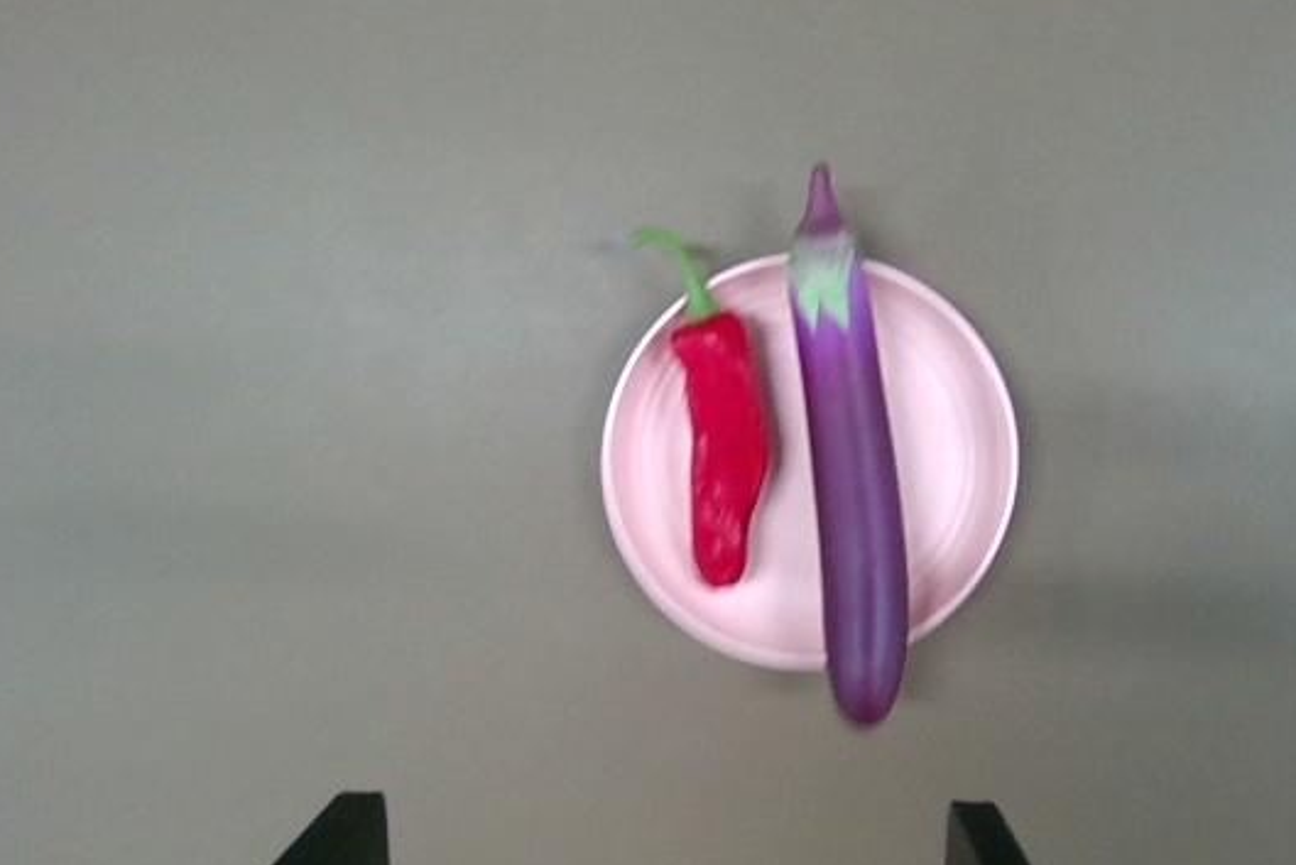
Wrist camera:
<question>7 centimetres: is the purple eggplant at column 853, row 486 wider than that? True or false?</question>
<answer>false</answer>
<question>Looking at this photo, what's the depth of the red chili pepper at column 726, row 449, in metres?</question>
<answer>0.443 metres</answer>
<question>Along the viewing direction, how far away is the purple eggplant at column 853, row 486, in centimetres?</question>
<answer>42.0 centimetres</answer>
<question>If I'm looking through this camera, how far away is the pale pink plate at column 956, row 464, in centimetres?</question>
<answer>46.5 centimetres</answer>
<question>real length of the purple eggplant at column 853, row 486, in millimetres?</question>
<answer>252 millimetres</answer>
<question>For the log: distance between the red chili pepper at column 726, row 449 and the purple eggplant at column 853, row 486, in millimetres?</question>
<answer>63 millimetres</answer>
